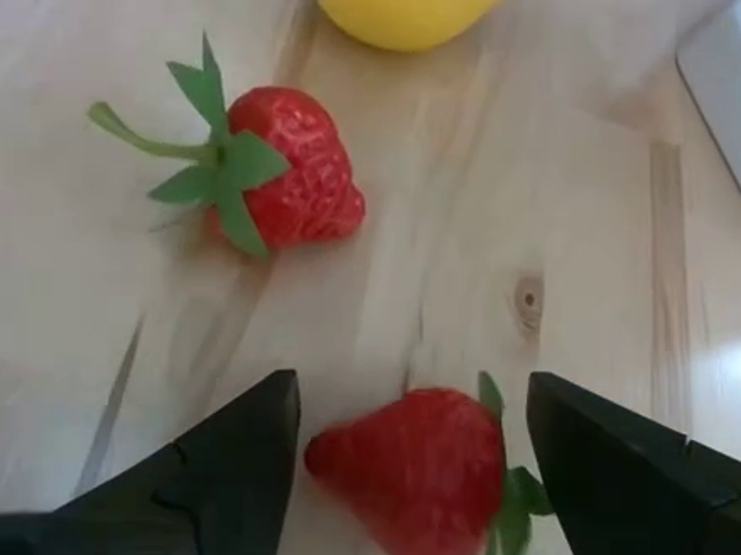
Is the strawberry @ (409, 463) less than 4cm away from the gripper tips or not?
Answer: yep
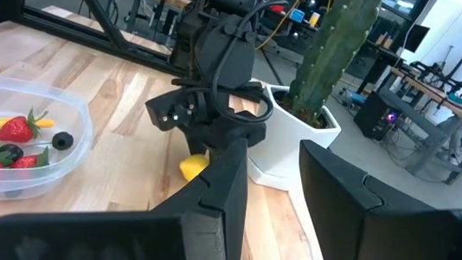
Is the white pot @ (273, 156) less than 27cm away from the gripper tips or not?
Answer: nope
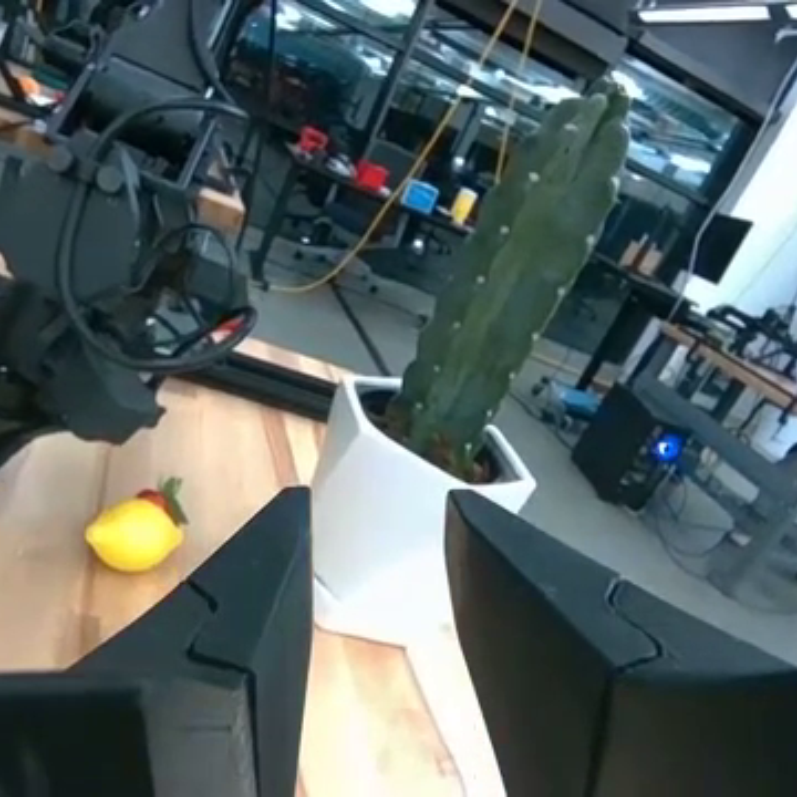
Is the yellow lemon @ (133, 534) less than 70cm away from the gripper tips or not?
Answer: yep
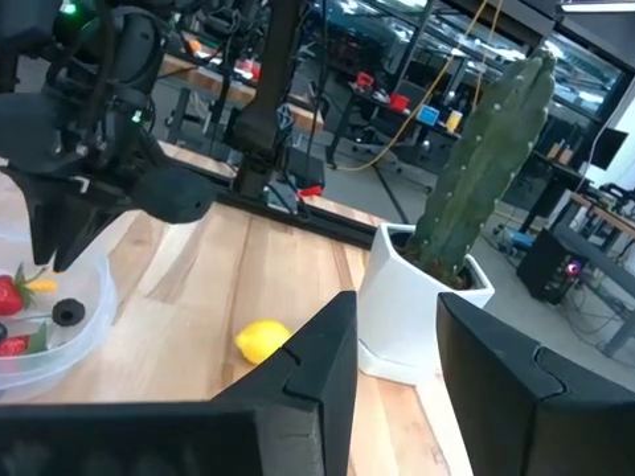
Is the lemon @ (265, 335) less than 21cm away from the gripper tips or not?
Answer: nope
